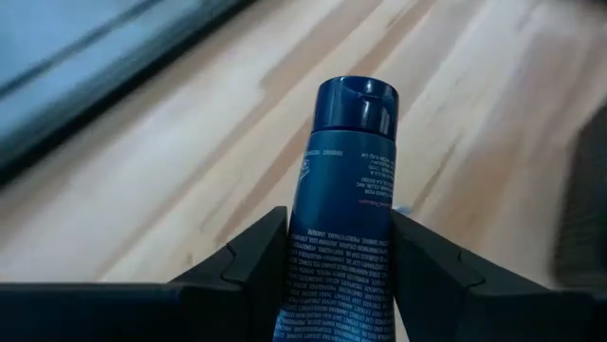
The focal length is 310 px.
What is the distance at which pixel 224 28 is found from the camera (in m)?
0.289

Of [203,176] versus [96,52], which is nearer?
[203,176]

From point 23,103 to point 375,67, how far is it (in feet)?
0.950

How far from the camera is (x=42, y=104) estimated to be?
0.220 meters

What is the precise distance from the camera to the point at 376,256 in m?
0.088

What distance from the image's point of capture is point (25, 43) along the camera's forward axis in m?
0.274

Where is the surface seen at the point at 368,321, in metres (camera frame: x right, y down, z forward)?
(0.017, 0.040, 0.084)

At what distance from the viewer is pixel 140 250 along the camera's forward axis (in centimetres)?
19.1

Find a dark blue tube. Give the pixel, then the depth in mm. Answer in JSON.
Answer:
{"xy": [341, 199], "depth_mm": 91}

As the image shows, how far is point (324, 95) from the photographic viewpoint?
10.2cm

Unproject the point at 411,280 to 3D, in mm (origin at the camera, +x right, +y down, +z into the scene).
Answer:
(27, 28, 79)

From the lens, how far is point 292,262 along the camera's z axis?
0.296 feet

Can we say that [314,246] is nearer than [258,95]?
Yes

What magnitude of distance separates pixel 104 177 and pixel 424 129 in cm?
24.0

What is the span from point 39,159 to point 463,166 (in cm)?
30.5

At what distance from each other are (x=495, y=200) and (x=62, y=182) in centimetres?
30.4

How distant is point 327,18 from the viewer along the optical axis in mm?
303

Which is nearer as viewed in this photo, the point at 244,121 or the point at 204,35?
the point at 244,121
